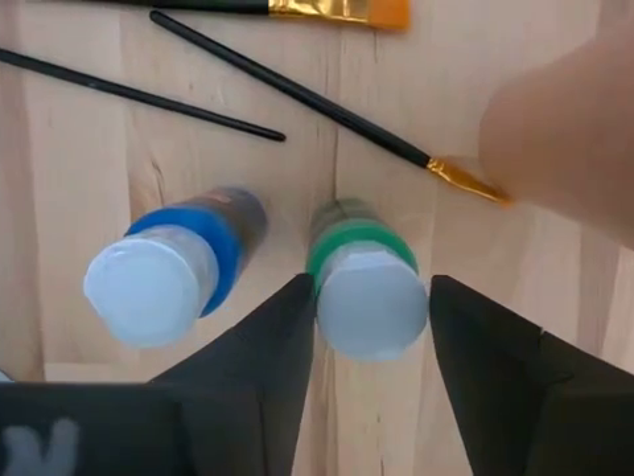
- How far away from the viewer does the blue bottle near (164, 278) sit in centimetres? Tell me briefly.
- About 10.1 cm from the camera.
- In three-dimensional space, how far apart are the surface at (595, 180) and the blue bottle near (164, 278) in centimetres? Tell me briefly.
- 10.7 cm
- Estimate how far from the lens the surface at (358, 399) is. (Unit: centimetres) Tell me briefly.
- About 21.6 cm.
